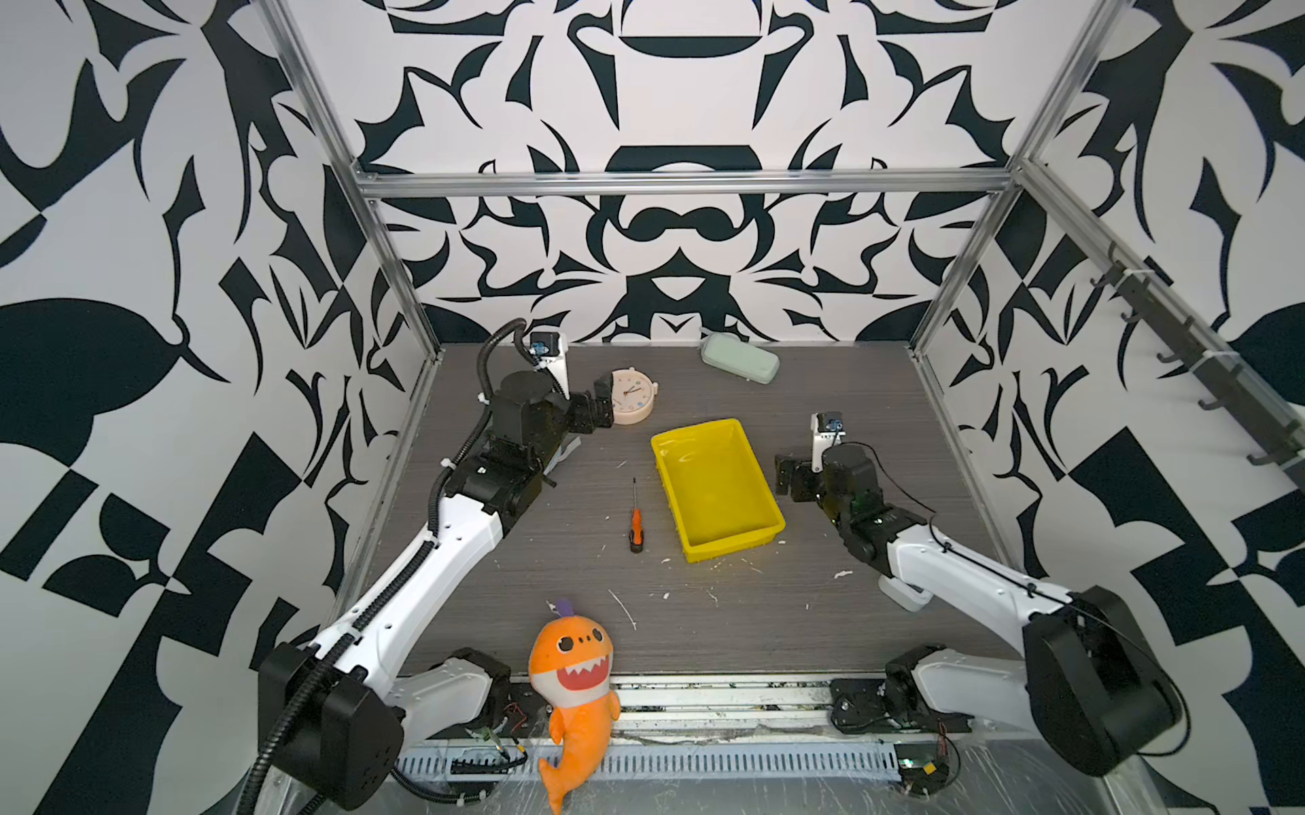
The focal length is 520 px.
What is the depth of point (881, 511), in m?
0.675
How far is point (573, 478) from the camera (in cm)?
101.4
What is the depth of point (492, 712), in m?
0.660
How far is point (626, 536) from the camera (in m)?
0.930
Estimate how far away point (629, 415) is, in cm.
107.2
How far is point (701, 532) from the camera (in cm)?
92.9
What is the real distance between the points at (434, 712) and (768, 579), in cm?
54.4
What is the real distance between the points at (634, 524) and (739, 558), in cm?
19.4
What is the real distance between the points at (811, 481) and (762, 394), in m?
0.384
